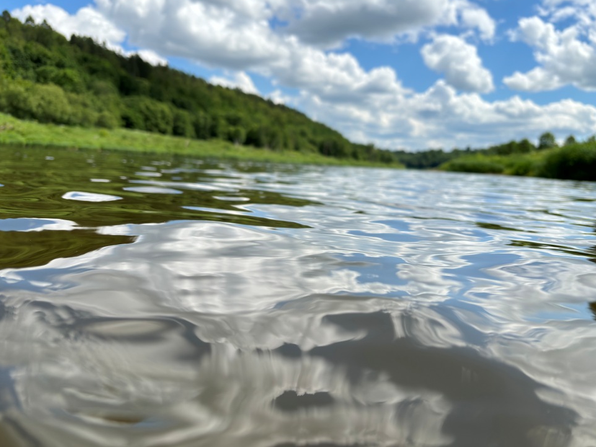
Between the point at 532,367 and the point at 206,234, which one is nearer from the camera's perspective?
the point at 532,367

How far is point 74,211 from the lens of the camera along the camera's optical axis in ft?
10.2

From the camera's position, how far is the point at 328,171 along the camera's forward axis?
79.5ft

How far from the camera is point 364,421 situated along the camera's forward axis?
0.90m

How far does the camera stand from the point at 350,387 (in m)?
1.01

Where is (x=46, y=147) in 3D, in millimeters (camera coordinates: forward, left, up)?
(24591, 15014, 4566)

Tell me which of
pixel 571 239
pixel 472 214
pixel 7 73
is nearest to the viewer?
pixel 571 239

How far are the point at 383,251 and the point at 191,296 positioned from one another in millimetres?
1341

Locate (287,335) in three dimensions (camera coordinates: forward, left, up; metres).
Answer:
(1.25, 0.03, -0.34)

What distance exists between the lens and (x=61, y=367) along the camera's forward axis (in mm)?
1020

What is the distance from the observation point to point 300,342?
1219 millimetres

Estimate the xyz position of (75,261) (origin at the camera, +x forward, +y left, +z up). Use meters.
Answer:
(1.81, 0.98, -0.17)

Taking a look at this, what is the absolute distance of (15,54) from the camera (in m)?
76.8

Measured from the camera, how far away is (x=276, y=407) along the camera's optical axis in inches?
36.8

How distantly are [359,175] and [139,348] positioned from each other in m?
19.5

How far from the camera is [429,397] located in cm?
99

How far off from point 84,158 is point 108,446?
48.1 ft

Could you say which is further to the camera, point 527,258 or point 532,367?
point 527,258

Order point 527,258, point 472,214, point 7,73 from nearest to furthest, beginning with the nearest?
point 527,258, point 472,214, point 7,73

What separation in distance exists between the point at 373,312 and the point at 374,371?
364mm

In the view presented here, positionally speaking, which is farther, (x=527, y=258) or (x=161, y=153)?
(x=161, y=153)

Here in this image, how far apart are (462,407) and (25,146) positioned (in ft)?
83.7

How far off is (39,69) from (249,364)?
94.9 meters
